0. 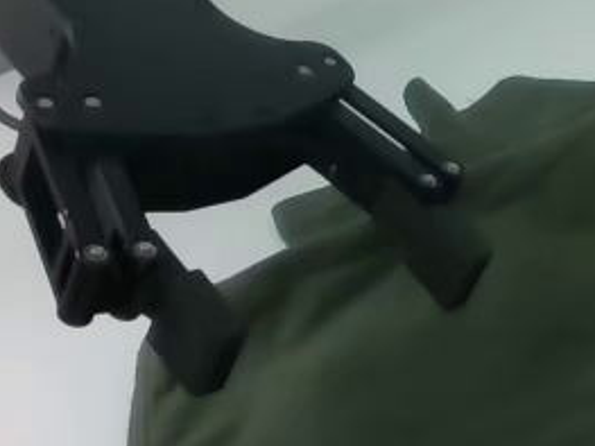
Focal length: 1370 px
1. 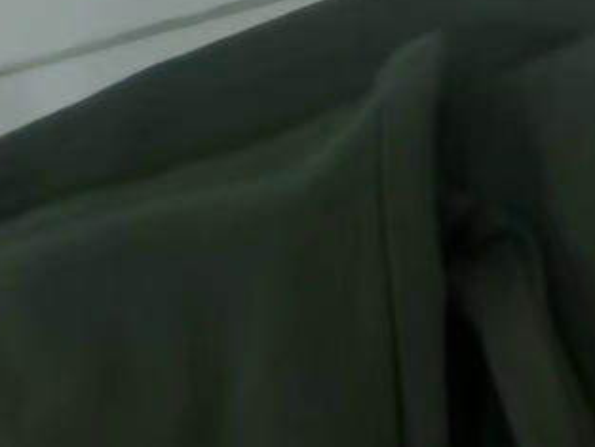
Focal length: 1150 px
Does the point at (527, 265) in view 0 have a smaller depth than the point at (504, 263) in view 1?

No

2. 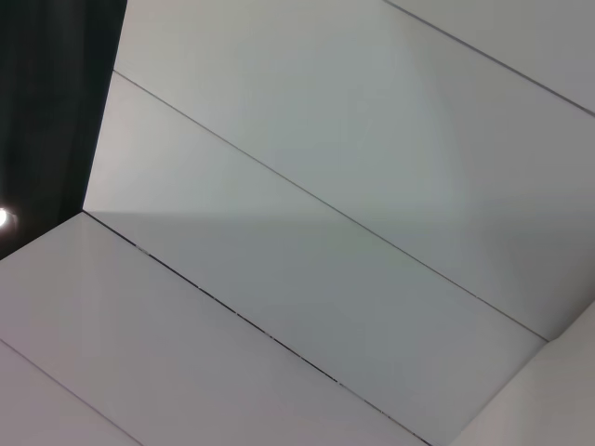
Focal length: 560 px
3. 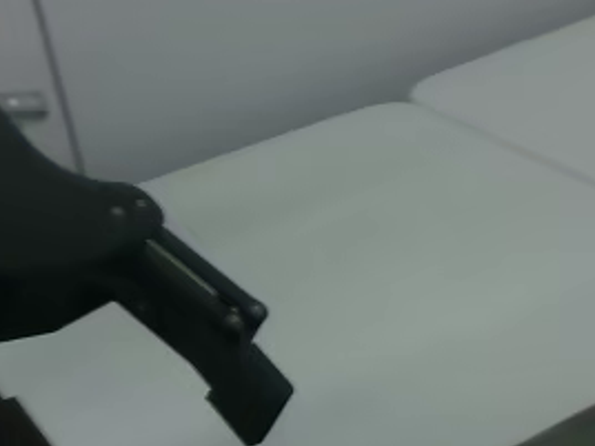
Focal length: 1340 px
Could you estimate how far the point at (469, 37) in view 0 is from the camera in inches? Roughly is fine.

25 in

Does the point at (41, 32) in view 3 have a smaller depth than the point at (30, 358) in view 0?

No

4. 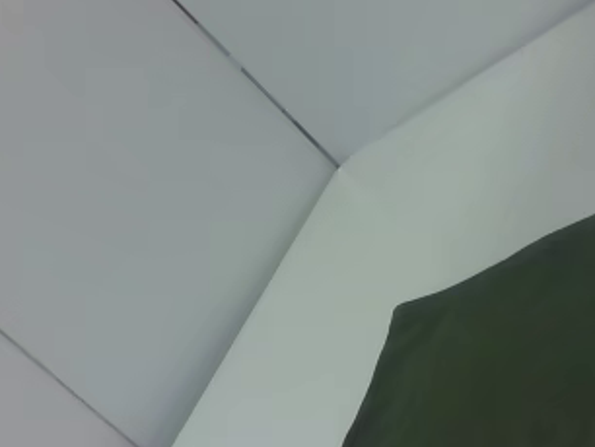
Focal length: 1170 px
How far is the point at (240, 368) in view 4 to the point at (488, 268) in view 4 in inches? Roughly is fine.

12 in

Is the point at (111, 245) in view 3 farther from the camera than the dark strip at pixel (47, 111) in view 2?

No

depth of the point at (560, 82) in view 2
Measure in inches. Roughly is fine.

34 in

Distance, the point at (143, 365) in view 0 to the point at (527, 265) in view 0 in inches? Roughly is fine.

6 in

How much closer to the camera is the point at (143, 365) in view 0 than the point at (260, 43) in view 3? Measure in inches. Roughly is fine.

15 in

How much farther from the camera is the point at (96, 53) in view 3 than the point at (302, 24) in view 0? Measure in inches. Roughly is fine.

5 in

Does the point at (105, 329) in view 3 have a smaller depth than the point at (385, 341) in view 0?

No

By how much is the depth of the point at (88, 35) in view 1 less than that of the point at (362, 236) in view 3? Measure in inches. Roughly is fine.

14 in

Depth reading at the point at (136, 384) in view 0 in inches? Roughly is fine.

19 in

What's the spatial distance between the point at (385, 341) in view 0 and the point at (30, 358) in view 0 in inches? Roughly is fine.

6 in

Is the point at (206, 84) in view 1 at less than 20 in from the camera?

Yes

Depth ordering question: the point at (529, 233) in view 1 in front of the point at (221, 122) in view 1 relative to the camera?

Yes

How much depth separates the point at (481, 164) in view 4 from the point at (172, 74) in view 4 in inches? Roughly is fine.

8 in

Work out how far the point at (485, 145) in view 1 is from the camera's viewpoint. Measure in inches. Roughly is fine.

10 in

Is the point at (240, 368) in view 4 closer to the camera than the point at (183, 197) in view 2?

Yes

